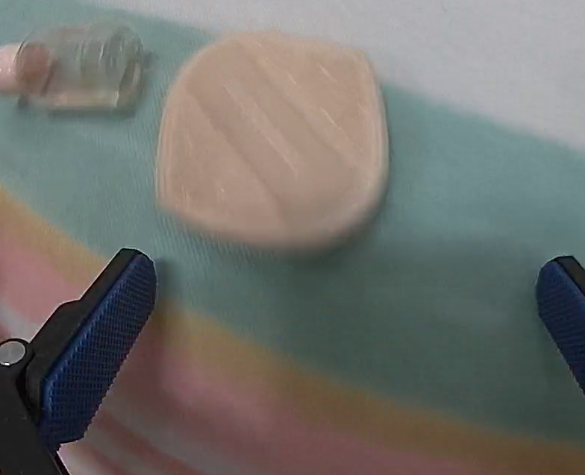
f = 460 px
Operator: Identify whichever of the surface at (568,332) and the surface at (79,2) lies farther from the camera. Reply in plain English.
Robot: Between the surface at (568,332) and the surface at (79,2), the greater distance from the camera belongs to the surface at (79,2).
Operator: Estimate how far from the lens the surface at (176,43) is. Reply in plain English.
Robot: The surface at (176,43) lies at roughly 14.9 cm from the camera.
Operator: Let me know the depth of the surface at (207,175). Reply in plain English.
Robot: The surface at (207,175) lies at roughly 11.3 cm from the camera.
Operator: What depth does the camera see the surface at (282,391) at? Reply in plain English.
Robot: The surface at (282,391) has a depth from the camera of 11.4 cm.
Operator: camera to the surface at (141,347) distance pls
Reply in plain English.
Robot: The camera sees the surface at (141,347) at a depth of 12.2 cm.
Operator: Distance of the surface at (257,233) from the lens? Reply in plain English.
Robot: The z-distance from the camera to the surface at (257,233) is 10.6 cm.
